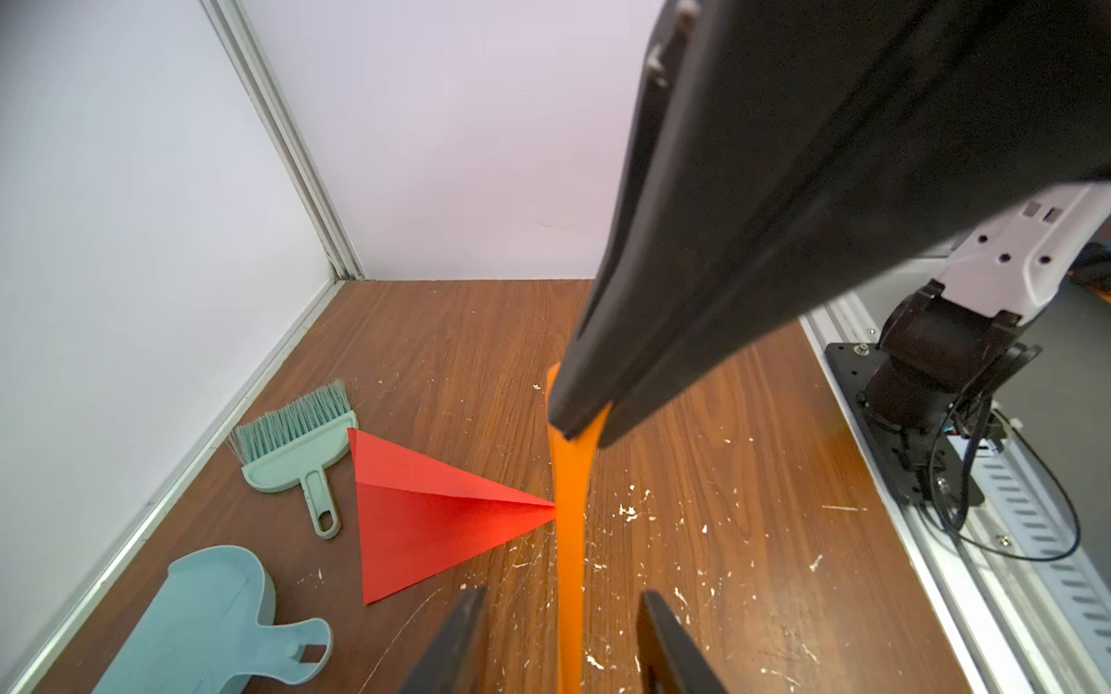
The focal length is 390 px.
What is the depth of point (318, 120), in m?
0.532
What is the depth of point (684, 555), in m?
0.336
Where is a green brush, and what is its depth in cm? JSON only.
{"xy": [295, 439], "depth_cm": 43.0}
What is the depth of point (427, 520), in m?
0.369
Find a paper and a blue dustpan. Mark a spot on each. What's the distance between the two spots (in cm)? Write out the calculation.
Paper: at (437, 514), depth ≈ 37.2 cm
Blue dustpan: at (202, 642), depth ≈ 31.4 cm
Offset across the image ≈ 19.1 cm
Depth offset = 37.2 − 31.4 = 5.8 cm
Straight-line distance = √(offset across the image² + depth offset²) = √(19.1² + 5.8²) = 20.0 cm
